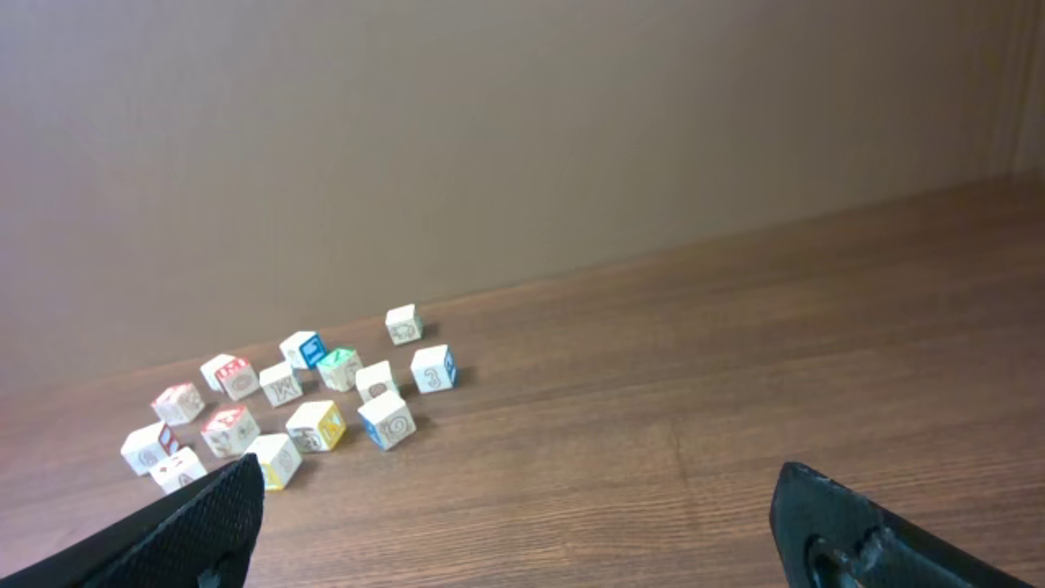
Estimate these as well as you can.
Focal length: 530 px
Is the ball cube at (x=389, y=425) narrow enough to fit in the gripper, which opens to 2 cm? Answer yes or no. Answer: No
Which way along the image's horizontal axis does the pale cube at (x=180, y=467) need to go to meet the ball cube at (x=389, y=425)? Reply with left or right. Answer: Right
Looking through the camera, how would the yellow-sided cube at (x=317, y=427) have to move, left/right, up/down and forward/back, to end up at the ball cube at (x=389, y=425)? Answer: 6.0 cm right, 0.4 cm up, 1.1 cm back
